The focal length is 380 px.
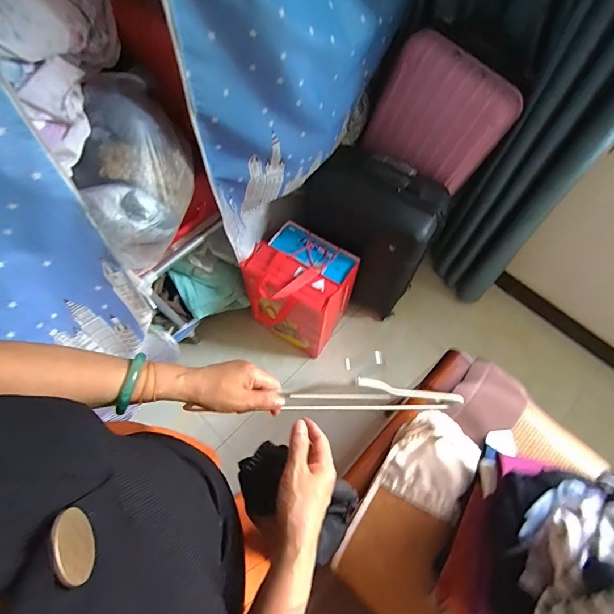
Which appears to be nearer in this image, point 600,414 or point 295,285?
point 295,285

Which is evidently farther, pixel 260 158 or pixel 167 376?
pixel 260 158

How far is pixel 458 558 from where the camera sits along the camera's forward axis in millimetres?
558

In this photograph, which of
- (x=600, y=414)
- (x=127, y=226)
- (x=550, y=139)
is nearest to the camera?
(x=127, y=226)

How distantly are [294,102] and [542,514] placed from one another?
2.664ft

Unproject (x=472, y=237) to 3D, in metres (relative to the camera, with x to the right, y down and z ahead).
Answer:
(0.593, -0.248, 1.344)

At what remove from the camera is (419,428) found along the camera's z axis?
81.3 centimetres

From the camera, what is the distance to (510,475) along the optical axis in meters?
0.534

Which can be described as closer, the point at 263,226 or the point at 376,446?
the point at 376,446

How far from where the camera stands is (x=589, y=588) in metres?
0.396

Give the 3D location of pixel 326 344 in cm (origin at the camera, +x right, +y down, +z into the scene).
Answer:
(7.7, 14.9, 148.6)

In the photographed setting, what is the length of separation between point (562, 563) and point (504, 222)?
3.346ft

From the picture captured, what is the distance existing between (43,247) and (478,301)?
58.91 inches

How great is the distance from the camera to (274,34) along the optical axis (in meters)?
0.602

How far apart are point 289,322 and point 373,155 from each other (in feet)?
2.041

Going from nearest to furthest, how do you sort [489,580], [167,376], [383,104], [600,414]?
[167,376]
[489,580]
[383,104]
[600,414]

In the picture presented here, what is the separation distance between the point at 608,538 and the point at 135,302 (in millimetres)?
876

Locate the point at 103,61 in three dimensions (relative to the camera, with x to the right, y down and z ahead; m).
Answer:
(-0.372, -0.449, 0.687)

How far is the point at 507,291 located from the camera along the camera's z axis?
156.3 cm

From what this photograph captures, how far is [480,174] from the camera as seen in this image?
117.3 cm

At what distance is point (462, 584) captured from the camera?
1.730ft

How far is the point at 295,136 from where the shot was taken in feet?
2.821

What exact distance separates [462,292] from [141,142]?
130.6 centimetres
